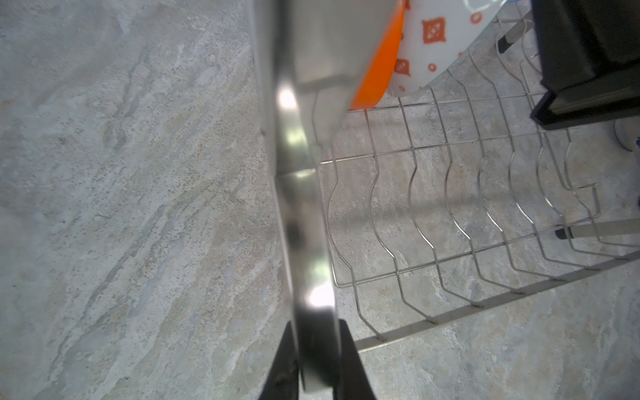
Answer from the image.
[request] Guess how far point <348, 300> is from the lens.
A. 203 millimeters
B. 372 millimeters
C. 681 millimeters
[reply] A
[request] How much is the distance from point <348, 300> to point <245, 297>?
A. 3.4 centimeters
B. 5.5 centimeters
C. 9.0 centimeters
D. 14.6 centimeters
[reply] C
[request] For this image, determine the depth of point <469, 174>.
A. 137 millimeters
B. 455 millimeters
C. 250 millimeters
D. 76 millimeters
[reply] C
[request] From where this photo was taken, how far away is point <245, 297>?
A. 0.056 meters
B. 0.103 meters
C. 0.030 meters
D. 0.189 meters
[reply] D
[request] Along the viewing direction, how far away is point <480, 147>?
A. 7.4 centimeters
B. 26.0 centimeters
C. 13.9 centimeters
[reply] B
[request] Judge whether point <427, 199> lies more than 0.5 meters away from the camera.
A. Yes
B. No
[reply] B
